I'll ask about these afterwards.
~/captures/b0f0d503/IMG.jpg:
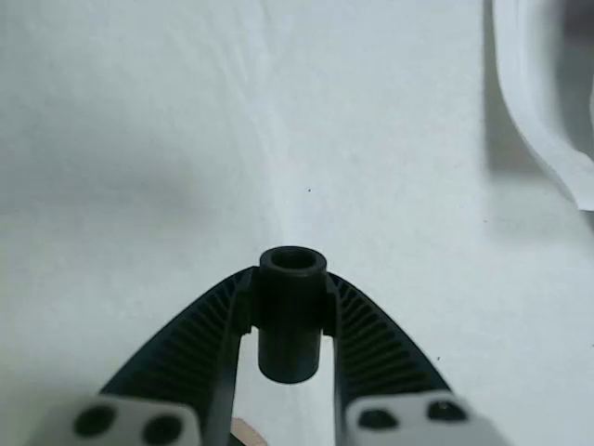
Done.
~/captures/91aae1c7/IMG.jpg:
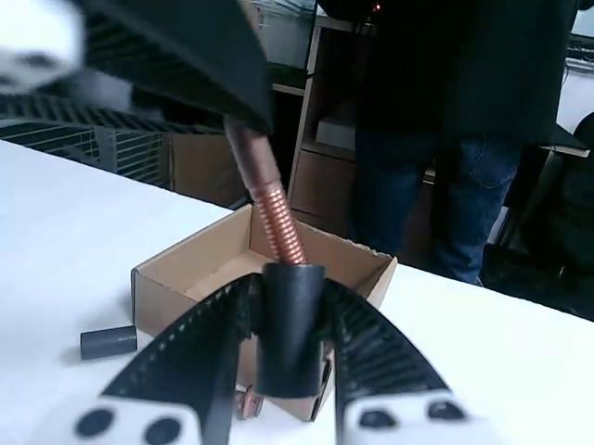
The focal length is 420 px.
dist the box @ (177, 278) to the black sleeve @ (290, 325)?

9 in

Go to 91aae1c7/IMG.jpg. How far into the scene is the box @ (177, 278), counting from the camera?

13 in

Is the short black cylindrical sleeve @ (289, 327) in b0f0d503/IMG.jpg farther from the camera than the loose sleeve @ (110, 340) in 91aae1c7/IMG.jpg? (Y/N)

N

